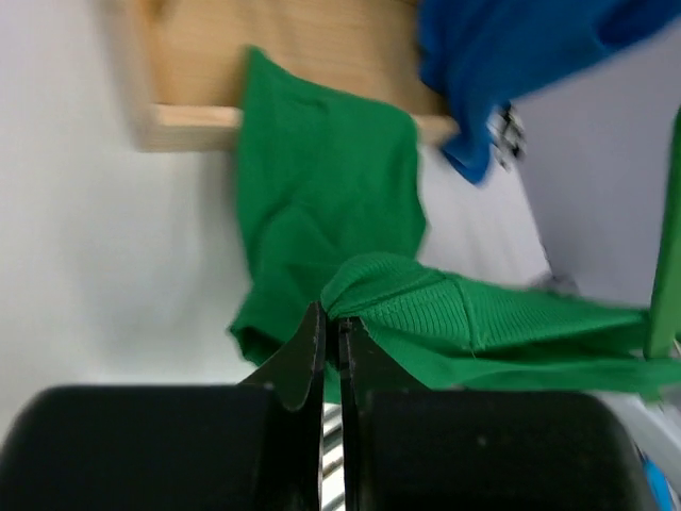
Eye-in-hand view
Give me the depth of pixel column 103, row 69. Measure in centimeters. About 32.2 cm
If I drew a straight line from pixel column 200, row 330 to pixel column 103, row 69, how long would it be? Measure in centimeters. About 21.9 cm
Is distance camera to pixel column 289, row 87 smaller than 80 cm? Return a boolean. True
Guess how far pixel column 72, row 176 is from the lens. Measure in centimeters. About 29.4 cm
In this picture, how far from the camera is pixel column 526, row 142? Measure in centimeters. About 78.2 cm
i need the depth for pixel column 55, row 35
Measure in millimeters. About 306 mm
